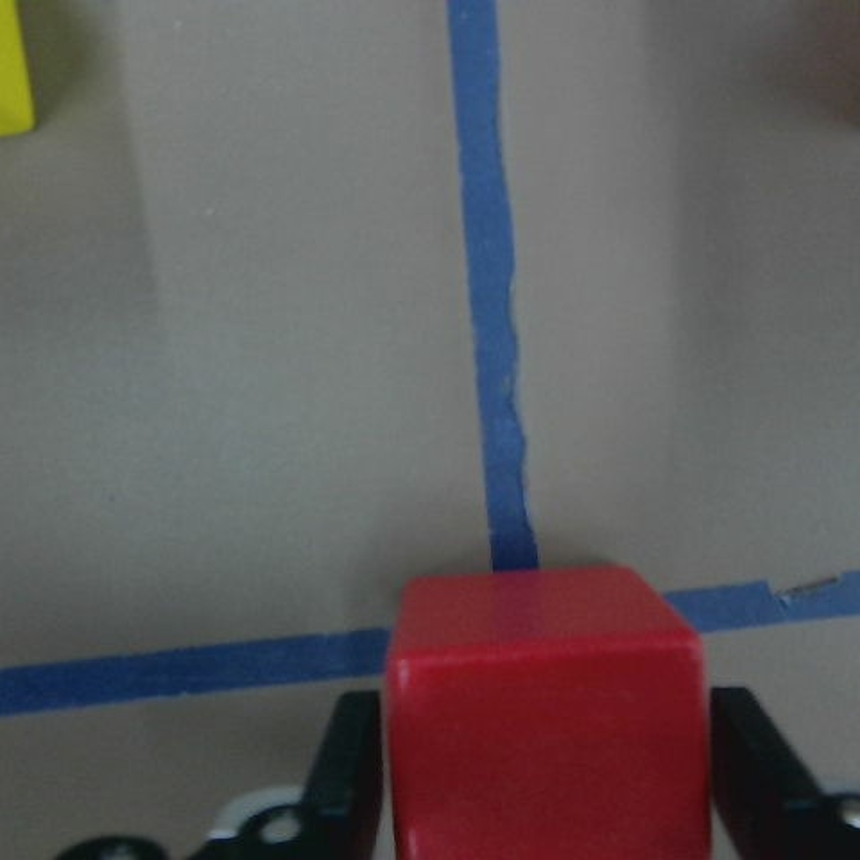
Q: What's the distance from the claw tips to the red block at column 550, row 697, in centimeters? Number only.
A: 3.9
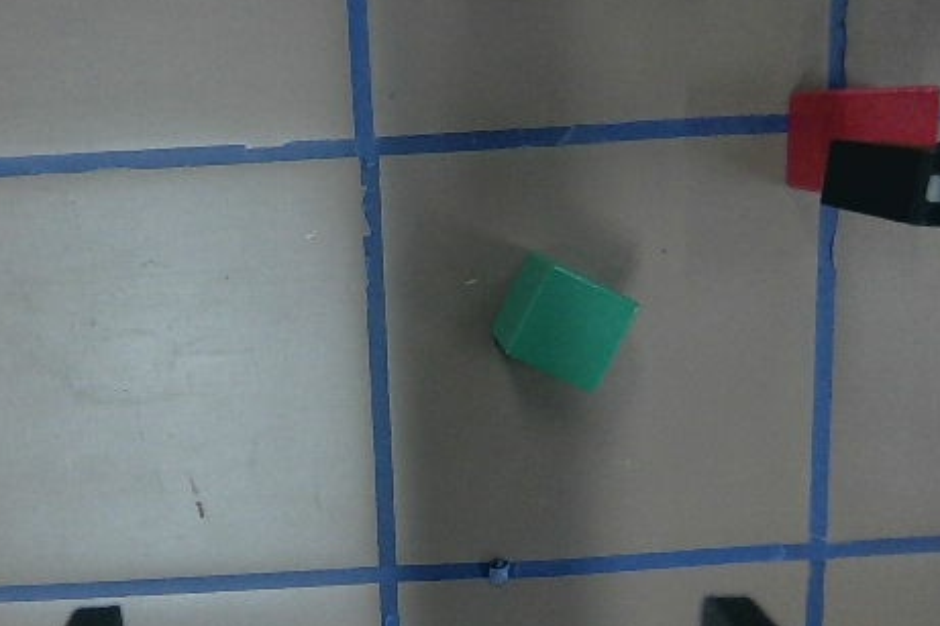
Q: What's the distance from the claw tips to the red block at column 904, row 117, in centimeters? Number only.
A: 39.7
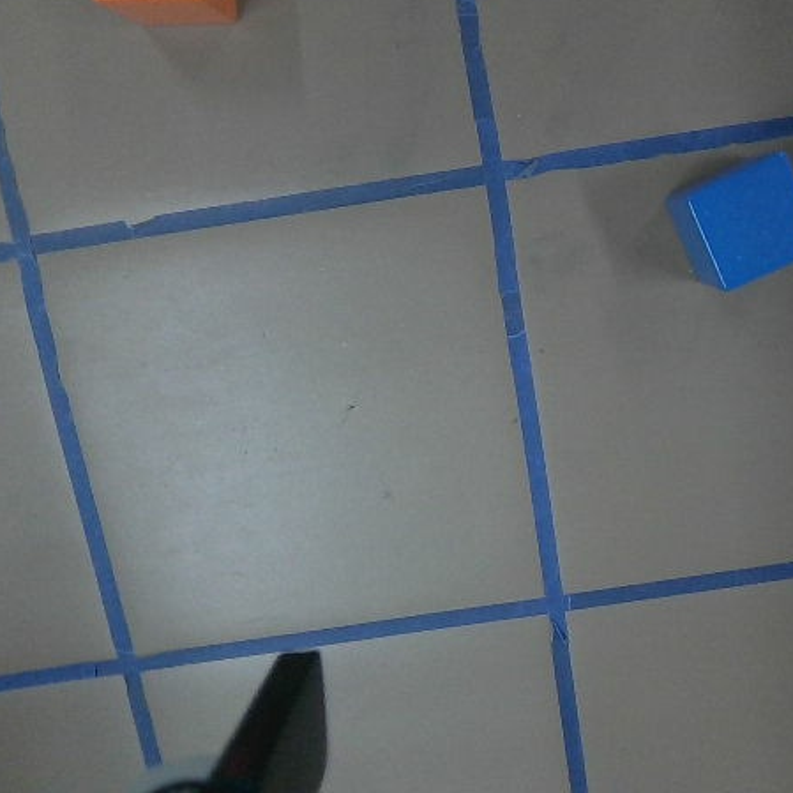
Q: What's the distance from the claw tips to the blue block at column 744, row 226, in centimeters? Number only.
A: 26.6
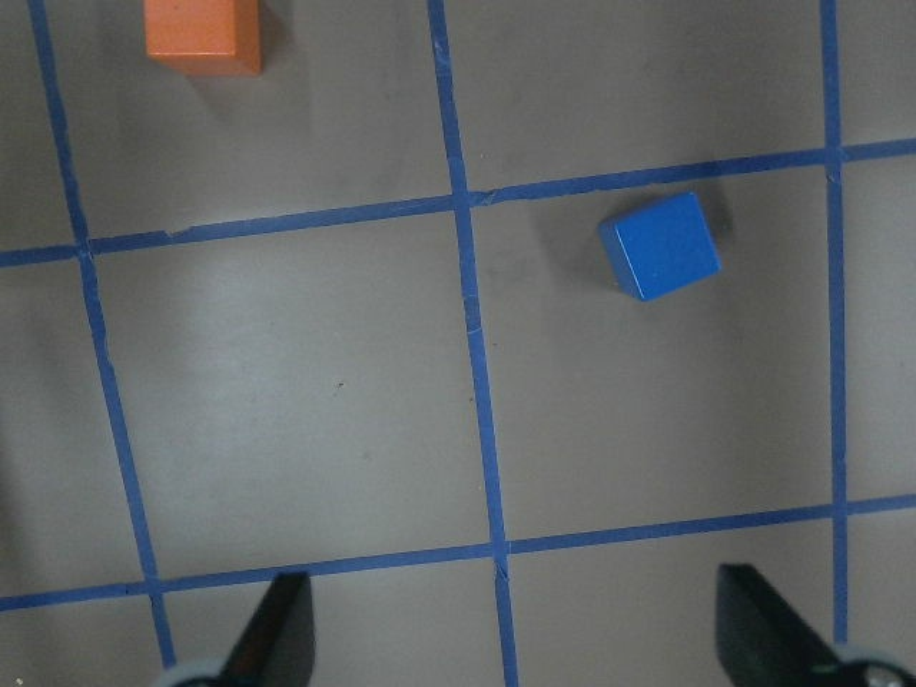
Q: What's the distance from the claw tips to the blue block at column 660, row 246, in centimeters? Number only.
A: 26.8
